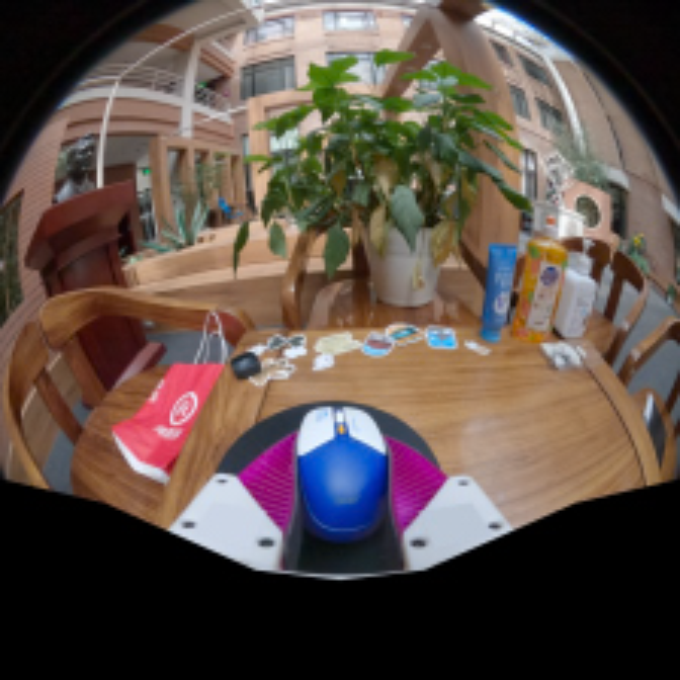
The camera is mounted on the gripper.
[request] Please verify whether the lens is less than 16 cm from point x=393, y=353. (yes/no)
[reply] no
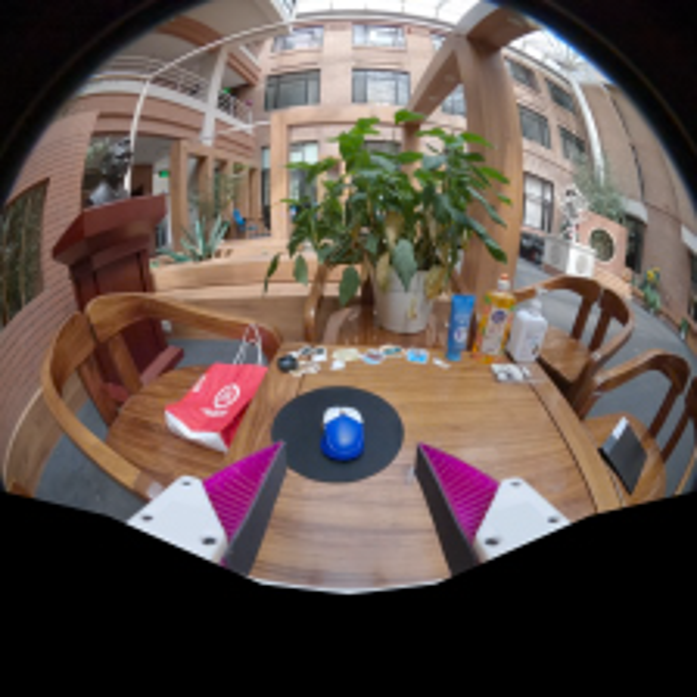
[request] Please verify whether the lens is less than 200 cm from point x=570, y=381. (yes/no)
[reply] yes
